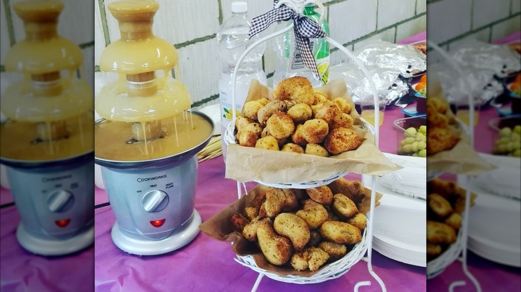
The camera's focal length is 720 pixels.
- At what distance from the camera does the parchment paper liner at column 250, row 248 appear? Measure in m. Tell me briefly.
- Looks like 1.054 metres.
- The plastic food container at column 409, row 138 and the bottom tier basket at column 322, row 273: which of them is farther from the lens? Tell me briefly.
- Farther: the plastic food container
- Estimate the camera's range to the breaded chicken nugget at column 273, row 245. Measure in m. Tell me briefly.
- About 1.008 metres.
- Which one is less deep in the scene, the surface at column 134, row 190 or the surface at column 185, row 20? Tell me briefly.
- Going with the surface at column 134, row 190.
